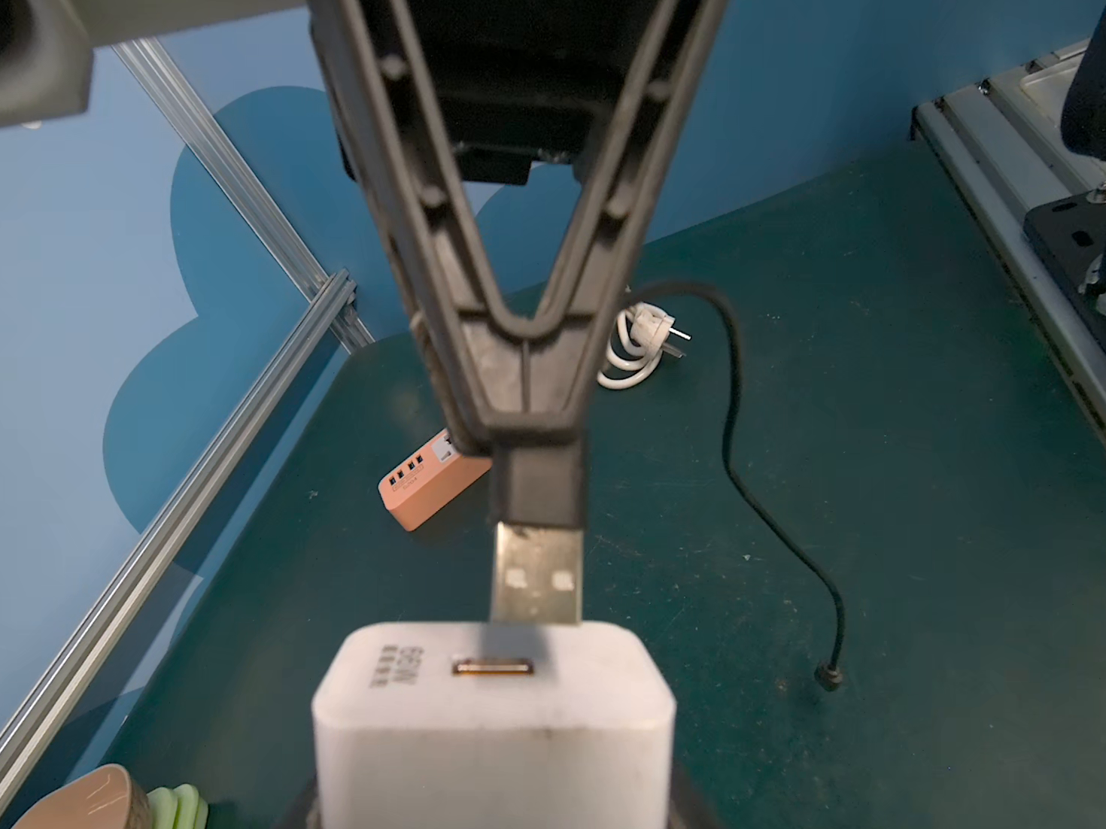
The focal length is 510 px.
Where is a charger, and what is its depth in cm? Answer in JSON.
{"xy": [493, 746], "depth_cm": 6.3}
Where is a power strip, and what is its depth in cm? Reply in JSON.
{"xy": [429, 491], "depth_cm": 42.6}
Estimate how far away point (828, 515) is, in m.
0.281
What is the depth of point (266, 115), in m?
0.591
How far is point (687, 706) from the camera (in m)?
0.257
